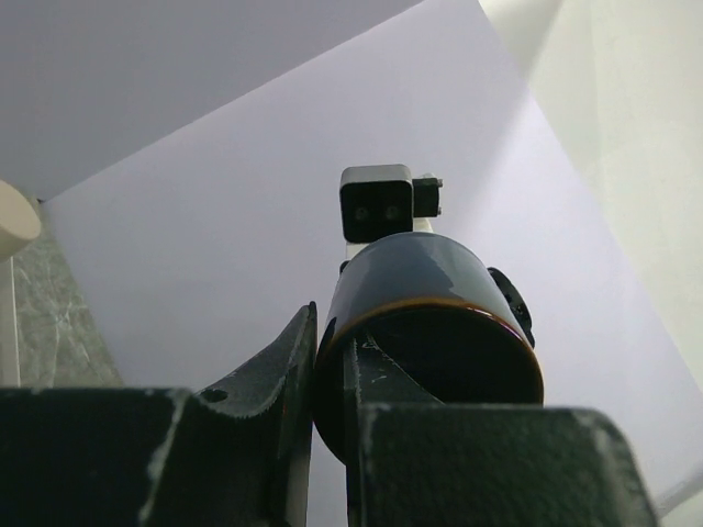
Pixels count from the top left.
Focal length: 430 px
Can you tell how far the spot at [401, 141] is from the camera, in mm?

~771 mm

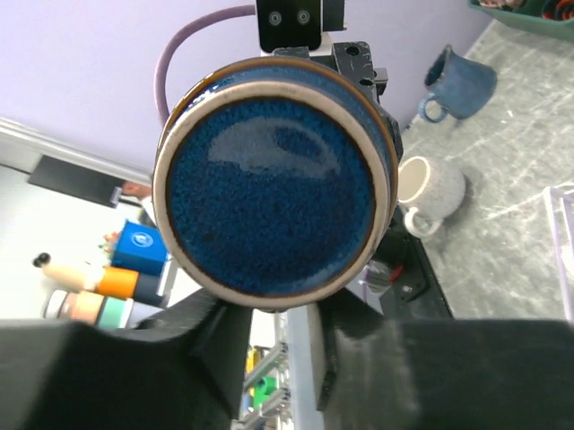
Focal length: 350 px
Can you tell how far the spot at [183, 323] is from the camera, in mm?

~72 mm

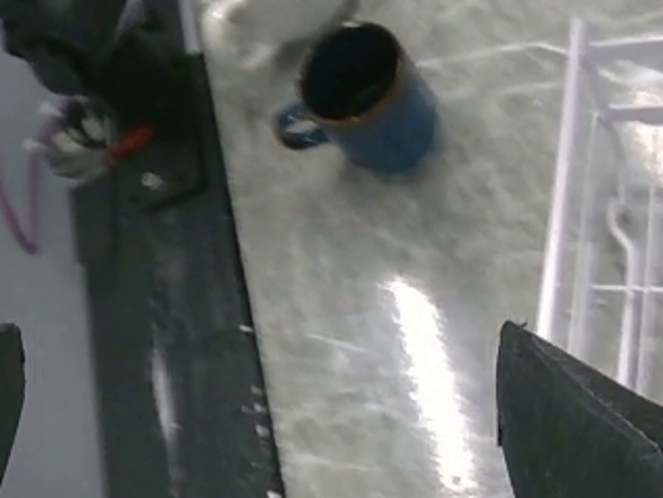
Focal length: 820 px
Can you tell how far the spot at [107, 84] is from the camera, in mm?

~543 mm

